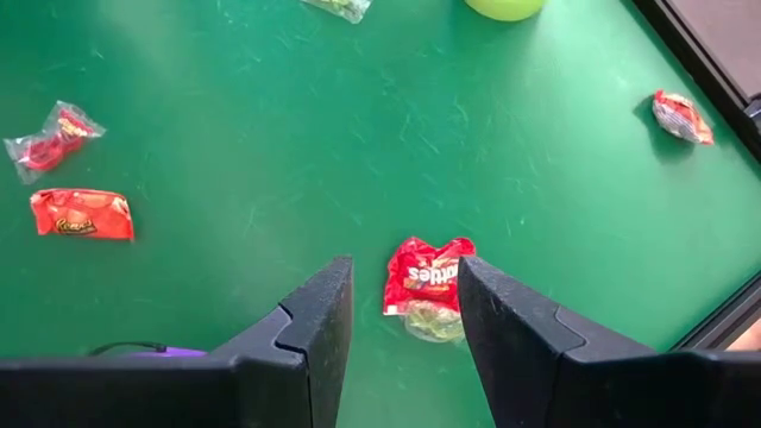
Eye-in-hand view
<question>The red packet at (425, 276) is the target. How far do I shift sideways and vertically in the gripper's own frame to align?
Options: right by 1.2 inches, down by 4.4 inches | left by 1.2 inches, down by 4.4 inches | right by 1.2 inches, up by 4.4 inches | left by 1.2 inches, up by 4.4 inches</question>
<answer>right by 1.2 inches, down by 4.4 inches</answer>
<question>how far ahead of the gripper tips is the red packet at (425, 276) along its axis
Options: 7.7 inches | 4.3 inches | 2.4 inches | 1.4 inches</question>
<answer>7.7 inches</answer>
